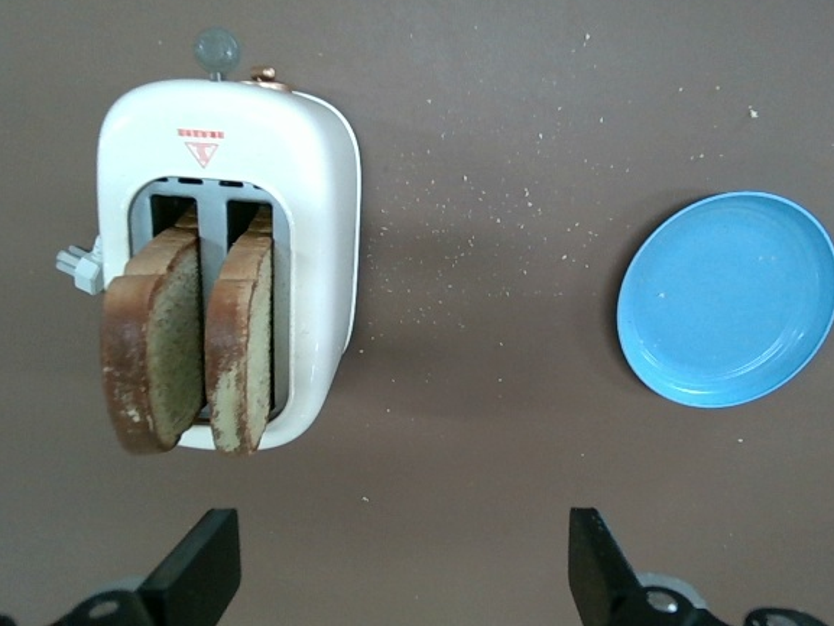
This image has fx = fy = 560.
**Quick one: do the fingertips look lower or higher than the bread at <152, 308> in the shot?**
lower

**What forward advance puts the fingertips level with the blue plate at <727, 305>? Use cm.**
34.6 cm

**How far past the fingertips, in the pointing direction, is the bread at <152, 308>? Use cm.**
10.0 cm

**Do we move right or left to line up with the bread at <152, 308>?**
left

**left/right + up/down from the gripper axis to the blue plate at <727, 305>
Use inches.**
right by 10.6 in; up by 1.4 in

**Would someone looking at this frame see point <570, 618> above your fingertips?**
no

